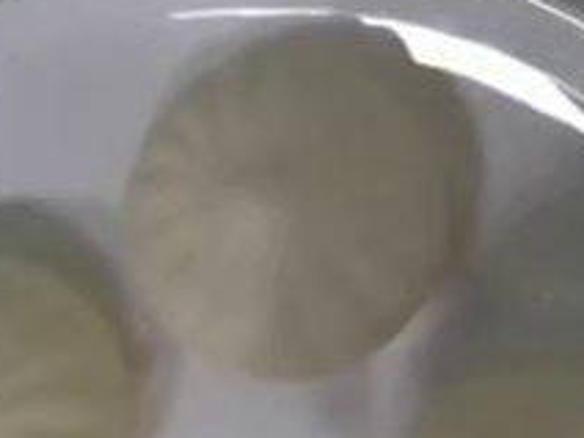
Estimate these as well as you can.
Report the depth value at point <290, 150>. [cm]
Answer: 21.6 centimetres
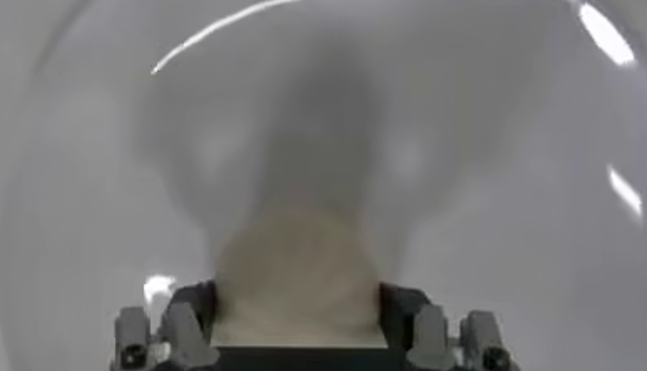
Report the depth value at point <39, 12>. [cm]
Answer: 25.3 centimetres
